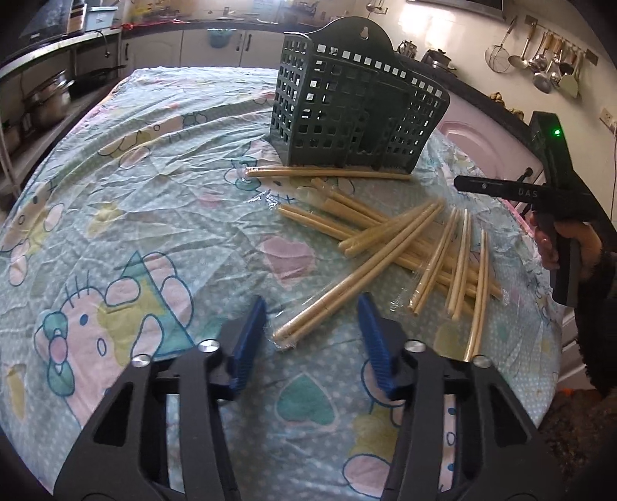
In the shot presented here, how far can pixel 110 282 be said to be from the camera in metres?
0.100

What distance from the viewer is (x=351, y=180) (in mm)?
218

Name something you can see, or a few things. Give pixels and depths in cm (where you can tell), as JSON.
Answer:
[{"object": "dark green lattice utensil holder", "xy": [355, 104], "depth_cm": 17.5}, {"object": "cartoon-print cloth", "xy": [135, 193], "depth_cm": 14.4}, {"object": "wall", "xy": [476, 35]}]

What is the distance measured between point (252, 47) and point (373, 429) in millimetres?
1756

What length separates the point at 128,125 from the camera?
7.82 inches

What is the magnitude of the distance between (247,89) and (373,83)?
27.6 centimetres

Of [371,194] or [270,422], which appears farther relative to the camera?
[371,194]

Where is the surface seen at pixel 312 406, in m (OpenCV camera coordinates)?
(0.002, 0.075, 0.093)

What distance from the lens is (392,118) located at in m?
0.199

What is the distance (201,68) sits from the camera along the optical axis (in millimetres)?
429

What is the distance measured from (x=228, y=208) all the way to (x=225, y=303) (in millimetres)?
71

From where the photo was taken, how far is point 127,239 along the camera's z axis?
0.394 ft

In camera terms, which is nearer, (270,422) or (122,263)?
(270,422)

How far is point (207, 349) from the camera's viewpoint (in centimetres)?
7.6

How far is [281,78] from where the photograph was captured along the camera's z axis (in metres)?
0.180

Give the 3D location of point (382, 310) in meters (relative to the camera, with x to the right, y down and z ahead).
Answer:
(0.046, 0.039, 0.137)

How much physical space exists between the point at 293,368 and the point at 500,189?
23.4 cm

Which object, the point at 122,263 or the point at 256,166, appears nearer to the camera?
the point at 122,263
